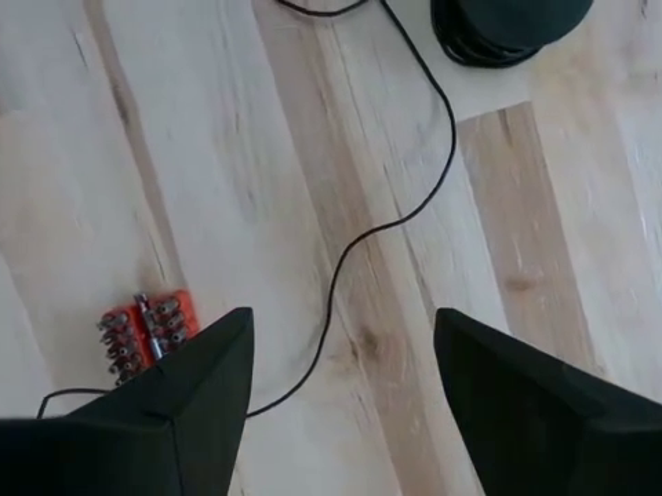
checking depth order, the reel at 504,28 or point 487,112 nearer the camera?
the reel at 504,28
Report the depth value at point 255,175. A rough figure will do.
approximately 247 mm
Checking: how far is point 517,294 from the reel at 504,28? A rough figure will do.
approximately 142 mm
